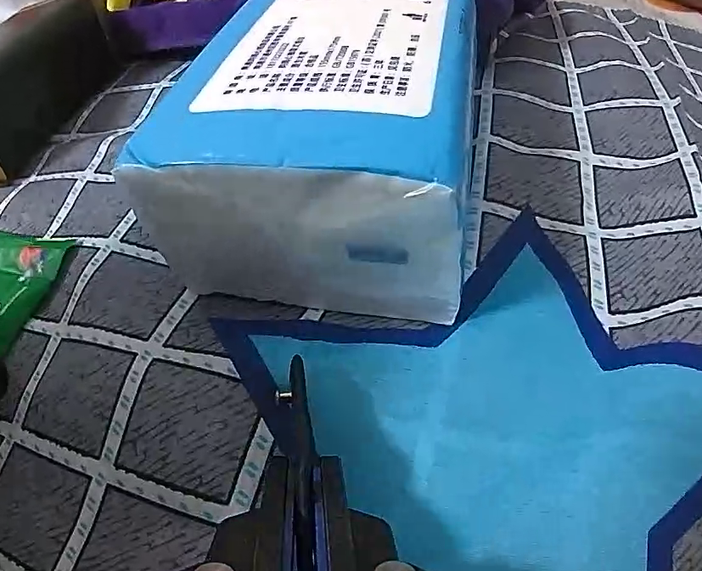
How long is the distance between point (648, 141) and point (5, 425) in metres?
0.258

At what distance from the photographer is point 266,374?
139 millimetres

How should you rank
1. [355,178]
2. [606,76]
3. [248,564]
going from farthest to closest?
[606,76], [355,178], [248,564]

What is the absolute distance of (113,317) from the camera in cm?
15.8

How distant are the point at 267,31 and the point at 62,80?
0.531 ft

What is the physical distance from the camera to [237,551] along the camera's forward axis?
0.077 meters

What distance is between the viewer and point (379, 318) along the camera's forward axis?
0.486 ft

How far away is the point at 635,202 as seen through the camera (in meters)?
0.166

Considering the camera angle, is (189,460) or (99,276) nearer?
(189,460)

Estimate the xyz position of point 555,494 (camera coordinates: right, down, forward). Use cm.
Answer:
(4.9, 4.7, 10.8)

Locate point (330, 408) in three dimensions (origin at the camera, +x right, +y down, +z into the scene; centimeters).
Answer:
(-0.5, 3.1, 13.1)

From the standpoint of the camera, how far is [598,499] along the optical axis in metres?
0.105

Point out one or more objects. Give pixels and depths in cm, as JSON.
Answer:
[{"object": "packet", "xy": [20, 262], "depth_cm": 17.8}]

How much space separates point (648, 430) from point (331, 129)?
106 mm

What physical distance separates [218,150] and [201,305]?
57 millimetres

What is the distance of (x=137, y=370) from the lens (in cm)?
14.4

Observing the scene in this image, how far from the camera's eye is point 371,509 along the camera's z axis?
0.373 ft

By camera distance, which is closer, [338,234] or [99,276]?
[338,234]
